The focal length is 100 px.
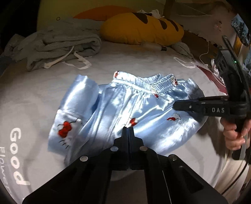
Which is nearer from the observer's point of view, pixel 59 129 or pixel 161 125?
pixel 59 129

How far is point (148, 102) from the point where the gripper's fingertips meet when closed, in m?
0.05

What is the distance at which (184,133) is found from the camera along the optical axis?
112 millimetres

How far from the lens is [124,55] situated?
317 mm

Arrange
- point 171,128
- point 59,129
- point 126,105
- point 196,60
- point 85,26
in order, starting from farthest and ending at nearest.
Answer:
point 196,60 > point 85,26 > point 126,105 > point 171,128 > point 59,129

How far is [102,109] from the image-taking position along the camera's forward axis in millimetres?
125

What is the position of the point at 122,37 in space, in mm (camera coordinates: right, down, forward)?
(-9, -326, 386)

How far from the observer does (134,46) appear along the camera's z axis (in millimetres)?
427

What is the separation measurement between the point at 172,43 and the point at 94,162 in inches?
33.40

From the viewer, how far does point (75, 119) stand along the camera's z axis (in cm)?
9.7

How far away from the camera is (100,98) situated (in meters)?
0.13

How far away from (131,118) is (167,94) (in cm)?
9.2

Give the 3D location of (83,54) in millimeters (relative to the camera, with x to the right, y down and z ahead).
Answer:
(-149, -177, 286)

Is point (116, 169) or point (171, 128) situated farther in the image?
point (171, 128)

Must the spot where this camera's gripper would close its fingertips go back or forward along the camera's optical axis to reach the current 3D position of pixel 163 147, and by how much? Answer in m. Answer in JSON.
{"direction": "back", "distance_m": 0.027}

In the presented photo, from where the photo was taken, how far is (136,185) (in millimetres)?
80

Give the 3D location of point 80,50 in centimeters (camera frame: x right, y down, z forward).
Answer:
(-16.2, -19.9, 28.8)

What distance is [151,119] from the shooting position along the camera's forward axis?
5.15 inches

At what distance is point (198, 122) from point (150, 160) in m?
0.12

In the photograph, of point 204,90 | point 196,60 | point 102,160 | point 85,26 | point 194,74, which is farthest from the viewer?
point 196,60

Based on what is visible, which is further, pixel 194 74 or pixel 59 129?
pixel 194 74

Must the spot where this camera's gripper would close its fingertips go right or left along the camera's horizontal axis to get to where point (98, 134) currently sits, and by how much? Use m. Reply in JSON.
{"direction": "left", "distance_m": 0.032}

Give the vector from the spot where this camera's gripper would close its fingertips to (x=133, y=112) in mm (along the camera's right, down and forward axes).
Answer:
(13, -23, 4)

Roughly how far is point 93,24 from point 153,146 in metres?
0.80

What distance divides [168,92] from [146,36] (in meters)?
0.44

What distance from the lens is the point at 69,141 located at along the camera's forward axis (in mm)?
91

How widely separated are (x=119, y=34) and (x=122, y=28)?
1.43 inches
